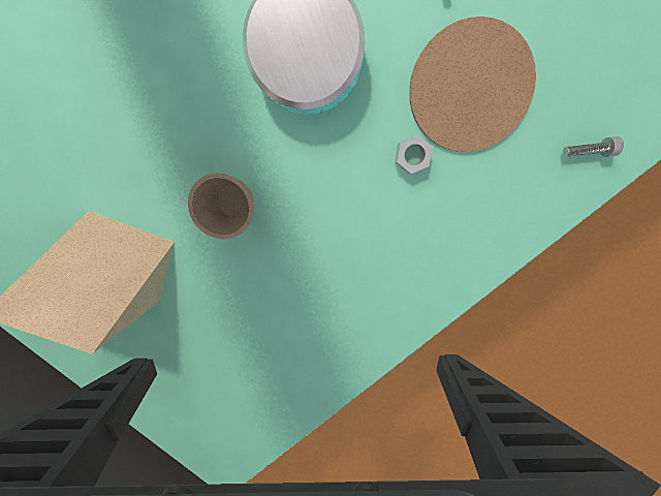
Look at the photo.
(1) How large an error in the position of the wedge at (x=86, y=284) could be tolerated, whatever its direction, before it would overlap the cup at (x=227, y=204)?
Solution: 5.4 cm.
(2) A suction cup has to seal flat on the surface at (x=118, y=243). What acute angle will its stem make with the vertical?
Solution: 54°.
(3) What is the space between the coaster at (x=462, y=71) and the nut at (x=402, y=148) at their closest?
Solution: 0.5 cm.
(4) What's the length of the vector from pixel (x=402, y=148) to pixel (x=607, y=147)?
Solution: 16.0 cm.
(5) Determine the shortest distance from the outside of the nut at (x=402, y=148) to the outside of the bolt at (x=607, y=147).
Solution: 10.6 cm.
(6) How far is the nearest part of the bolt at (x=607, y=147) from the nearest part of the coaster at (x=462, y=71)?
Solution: 4.1 cm.
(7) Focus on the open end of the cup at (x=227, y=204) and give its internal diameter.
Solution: 4.4 cm.
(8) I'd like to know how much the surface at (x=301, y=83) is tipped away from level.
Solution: 0°.
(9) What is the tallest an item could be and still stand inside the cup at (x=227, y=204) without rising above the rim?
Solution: 3.3 cm.
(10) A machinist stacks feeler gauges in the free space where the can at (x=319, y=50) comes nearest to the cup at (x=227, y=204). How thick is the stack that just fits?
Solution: 6.3 cm.
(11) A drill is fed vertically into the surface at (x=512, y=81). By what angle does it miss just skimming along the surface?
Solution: 90°.
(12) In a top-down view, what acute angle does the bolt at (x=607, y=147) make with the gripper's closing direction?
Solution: 6°.
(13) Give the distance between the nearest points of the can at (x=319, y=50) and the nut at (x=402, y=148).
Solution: 5.6 cm.
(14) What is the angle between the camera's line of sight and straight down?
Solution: 16°.
